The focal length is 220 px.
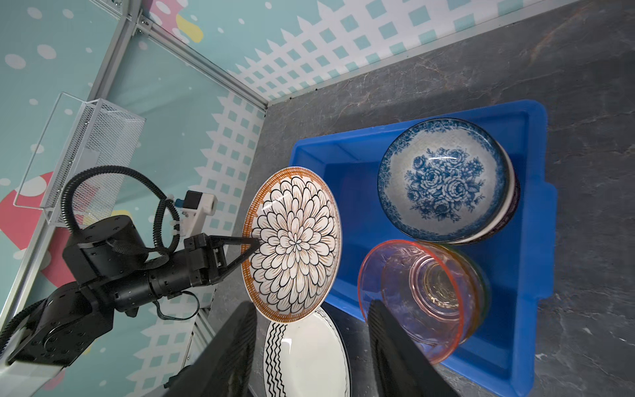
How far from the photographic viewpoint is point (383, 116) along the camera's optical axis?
17.37 inches

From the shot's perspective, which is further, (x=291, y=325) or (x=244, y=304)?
(x=291, y=325)

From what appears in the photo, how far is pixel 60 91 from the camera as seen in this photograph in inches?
20.08

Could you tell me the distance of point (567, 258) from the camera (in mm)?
234

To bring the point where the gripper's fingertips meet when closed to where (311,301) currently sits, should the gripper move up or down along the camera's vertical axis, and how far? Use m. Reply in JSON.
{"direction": "down", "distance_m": 0.084}

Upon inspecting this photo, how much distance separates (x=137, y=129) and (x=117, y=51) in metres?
0.23

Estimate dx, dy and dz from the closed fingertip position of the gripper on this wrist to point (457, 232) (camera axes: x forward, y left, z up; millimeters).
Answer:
(112, -136, 13)

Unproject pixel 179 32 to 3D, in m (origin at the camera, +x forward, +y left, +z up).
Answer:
(0.622, 0.373, 0.414)

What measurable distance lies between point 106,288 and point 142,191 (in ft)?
1.37

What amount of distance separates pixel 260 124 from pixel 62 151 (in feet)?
1.81

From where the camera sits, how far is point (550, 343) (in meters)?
0.23

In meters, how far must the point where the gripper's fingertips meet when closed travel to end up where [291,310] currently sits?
0.23

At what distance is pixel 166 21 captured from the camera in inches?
23.42

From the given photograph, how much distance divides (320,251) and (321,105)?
1.314 ft

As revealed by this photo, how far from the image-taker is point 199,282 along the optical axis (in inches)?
12.06

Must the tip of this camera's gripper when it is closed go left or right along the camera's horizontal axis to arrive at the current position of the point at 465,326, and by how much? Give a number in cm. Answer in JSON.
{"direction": "right", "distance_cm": 10.3}

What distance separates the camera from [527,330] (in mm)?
174

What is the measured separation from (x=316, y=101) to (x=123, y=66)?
1.688 feet

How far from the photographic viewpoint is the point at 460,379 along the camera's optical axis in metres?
0.27

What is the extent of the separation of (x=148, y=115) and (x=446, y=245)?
770 millimetres

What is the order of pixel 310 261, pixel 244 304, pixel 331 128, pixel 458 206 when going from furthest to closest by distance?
pixel 331 128 > pixel 310 261 > pixel 458 206 > pixel 244 304

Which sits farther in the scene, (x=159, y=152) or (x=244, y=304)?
(x=159, y=152)

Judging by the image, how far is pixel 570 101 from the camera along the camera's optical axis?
0.26m

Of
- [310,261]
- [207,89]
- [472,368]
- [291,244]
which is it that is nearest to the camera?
[472,368]

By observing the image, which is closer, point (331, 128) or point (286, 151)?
point (331, 128)

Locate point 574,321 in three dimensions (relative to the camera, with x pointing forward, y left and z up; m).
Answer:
(0.220, -0.260, -0.122)

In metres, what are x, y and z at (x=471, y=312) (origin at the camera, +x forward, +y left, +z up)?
(0.159, -0.114, -0.082)
